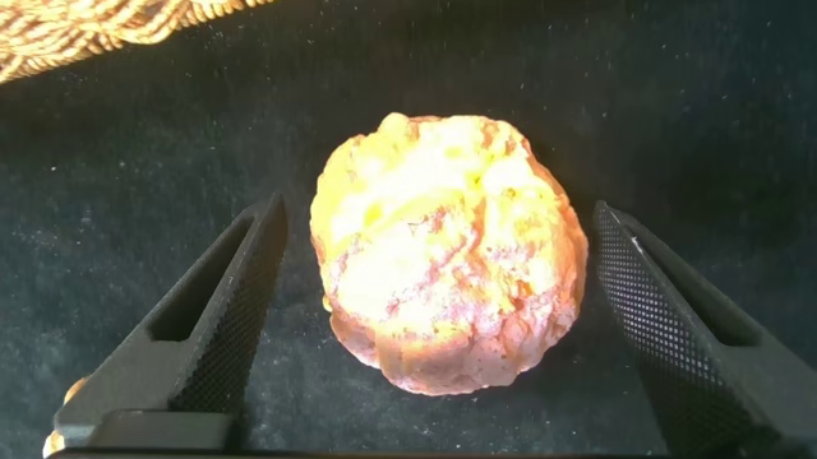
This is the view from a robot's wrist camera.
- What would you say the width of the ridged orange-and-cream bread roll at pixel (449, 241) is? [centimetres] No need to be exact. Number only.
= 7
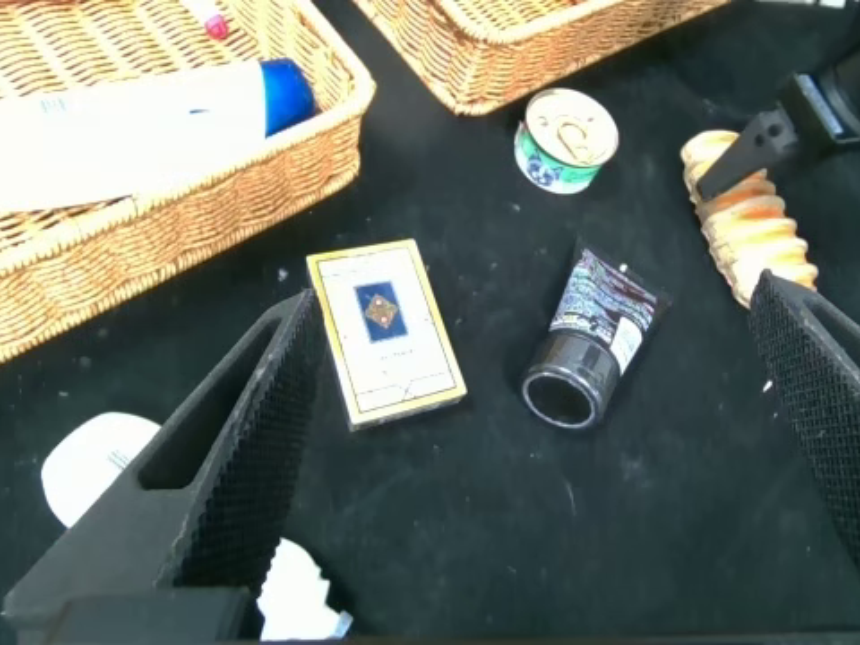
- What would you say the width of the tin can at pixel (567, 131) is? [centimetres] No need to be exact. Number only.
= 6
